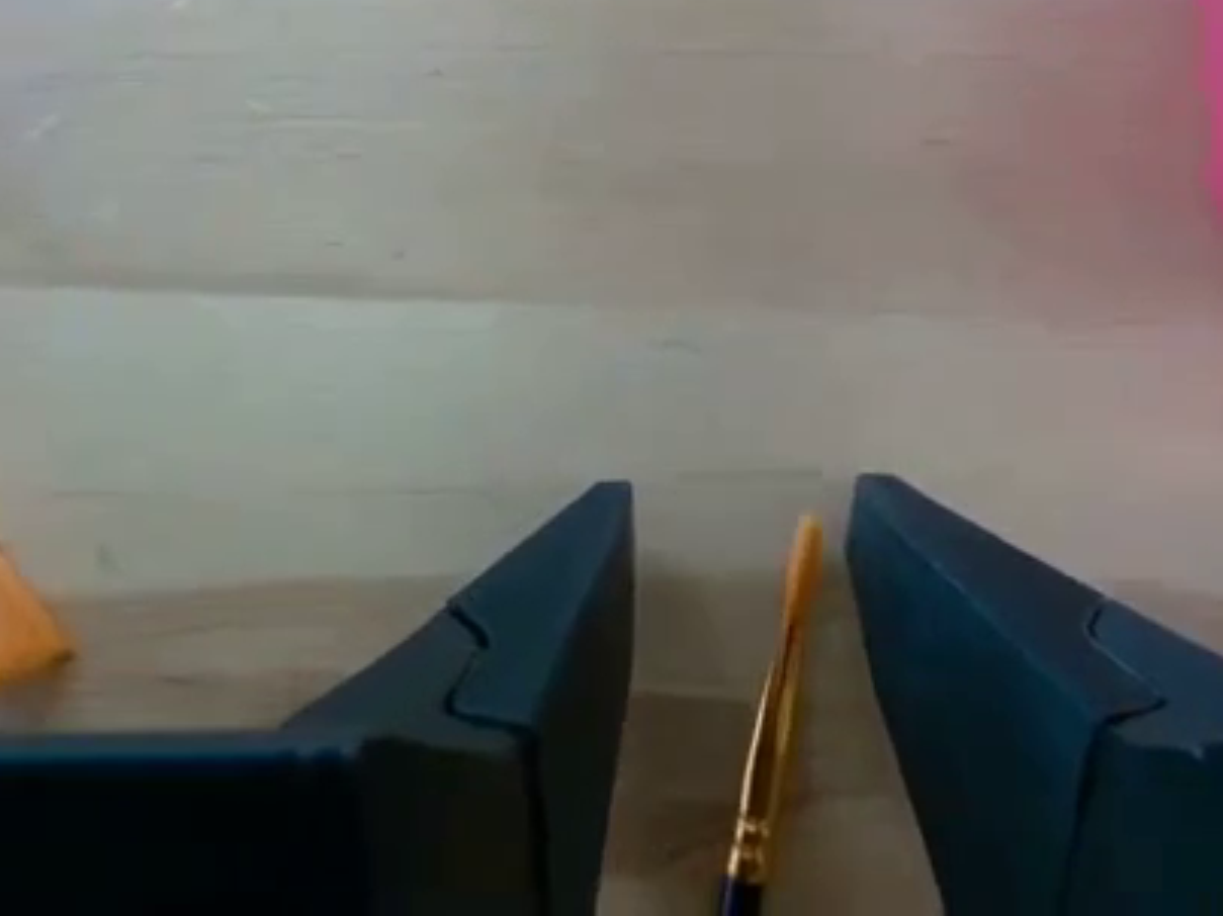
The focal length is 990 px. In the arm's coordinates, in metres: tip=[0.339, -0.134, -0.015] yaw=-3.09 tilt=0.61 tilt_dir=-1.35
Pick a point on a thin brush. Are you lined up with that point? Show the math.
Thin brush: pixel (760, 799)
Where the gripper would land if lowered vertically: (766, 526)
Gap right in the picture ~ 0.000 m
Gap up in the picture ~ -0.029 m
Picture right, in the arm's axes = (cos(yaw), sin(yaw)) = (cos(-3.09), sin(-3.09)) = (-0.999, -0.052)
Picture up, in the arm's axes = (-sin(yaw), cos(yaw)) = (0.052, -0.999)
Move = gap right * picture right + gap up * picture up = 0.000 * (-0.999, -0.052) + (-0.029) * (0.052, -0.999) = (-0.002, 0.029) m
Target = tip + move = (0.339, -0.134) + (-0.002, 0.029) = (0.337, -0.105) m
Length of the move = sqrt((-0.002)**2 + 0.029**2) = 0.029 m
Lined up (within 0.02 m)? 0.029 >= 0.02, so no
